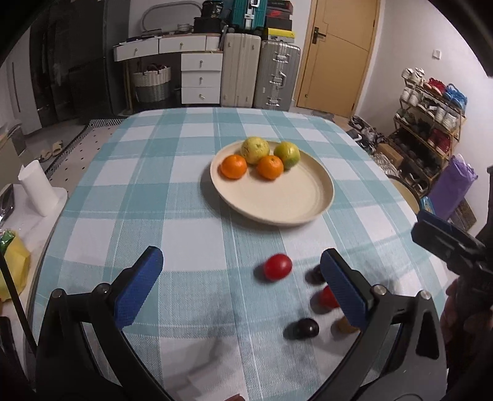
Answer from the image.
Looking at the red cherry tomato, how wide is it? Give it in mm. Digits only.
32

